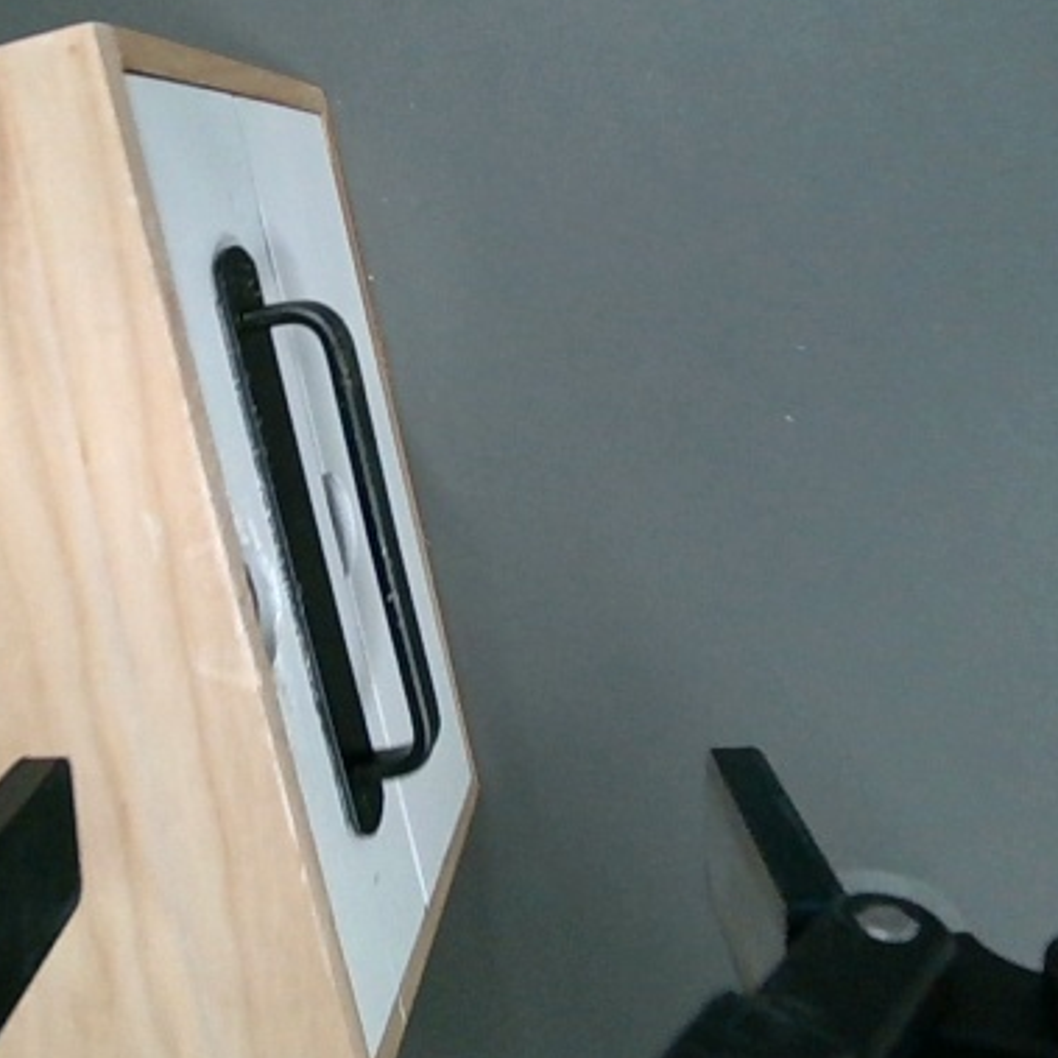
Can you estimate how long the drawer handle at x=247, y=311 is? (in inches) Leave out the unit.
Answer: 6.5
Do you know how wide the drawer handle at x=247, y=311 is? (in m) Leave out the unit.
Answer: 0.037
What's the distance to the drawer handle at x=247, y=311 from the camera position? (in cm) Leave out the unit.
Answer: 34.4
